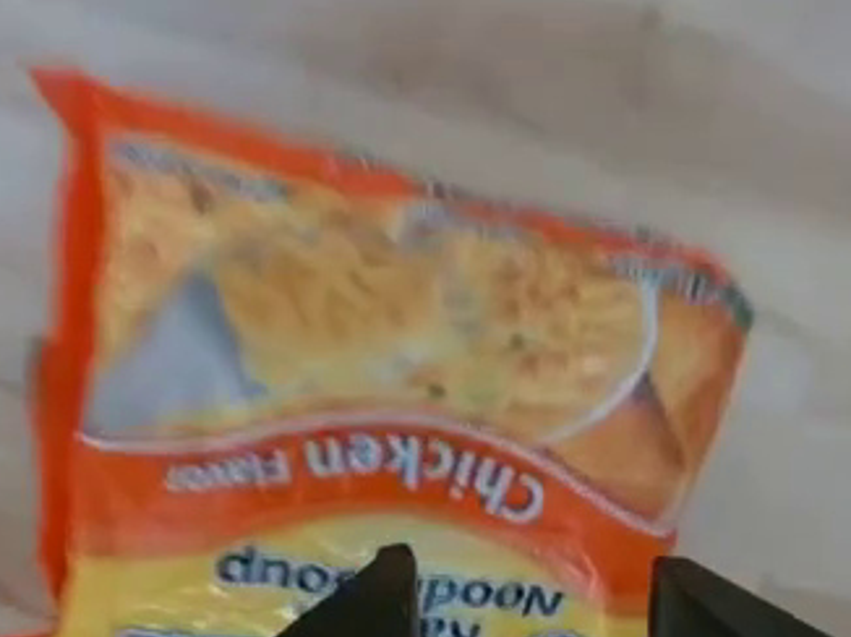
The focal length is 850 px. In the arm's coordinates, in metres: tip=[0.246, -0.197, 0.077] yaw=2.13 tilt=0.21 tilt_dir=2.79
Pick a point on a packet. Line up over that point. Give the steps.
Packet: pixel (369, 419)
Where the gripper would land: (469, 477)
Gap right in the picture ≈ -0.019 m
Gap up in the picture ≈ 0.012 m
Picture right, in the arm's axes = (cos(yaw), sin(yaw)) = (cos(2.13), sin(2.13)) = (-0.531, 0.848)
Picture up, in the arm's axes = (-sin(yaw), cos(yaw)) = (-0.848, -0.531)
Move = gap right · picture right + gap up · picture up = -0.019 · (-0.531, 0.848) + 0.012 · (-0.848, -0.531) = (0.000, -0.022) m
Target = tip + move = (0.246, -0.197) + (0.000, -0.022) = (0.246, -0.219) m
Length of the move = √(0.000² + (-0.022)²) = 0.022 m
Already lined up (within 0.02 m)? 0.022 ≥ 0.02, so no
